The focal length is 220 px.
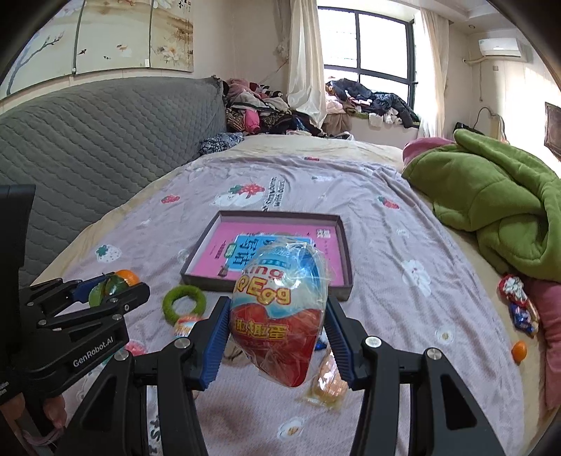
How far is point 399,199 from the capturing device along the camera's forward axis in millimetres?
618

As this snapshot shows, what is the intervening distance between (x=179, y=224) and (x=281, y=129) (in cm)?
162.0

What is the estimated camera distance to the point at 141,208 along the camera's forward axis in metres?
0.61

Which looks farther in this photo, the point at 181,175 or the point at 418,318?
the point at 181,175

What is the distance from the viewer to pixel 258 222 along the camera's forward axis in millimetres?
525

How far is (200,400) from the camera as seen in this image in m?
0.20

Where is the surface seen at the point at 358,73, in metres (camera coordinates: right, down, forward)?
(1.217, -2.603, 2.315)

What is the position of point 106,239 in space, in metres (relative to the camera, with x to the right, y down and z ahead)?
(-0.485, -0.018, 0.467)

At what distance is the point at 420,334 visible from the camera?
10.09 inches

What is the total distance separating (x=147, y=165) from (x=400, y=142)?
2.89 metres

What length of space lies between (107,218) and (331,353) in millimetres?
793

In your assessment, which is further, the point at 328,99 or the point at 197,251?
the point at 328,99

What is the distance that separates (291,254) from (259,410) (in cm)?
20.4

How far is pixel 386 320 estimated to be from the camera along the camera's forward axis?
0.961 ft

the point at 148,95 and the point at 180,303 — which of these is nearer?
the point at 180,303

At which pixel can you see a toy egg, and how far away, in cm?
(280, 309), 9.0 cm

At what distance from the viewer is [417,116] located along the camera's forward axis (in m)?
2.21

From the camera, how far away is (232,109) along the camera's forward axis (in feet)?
5.38

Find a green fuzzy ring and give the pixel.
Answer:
(184, 301)
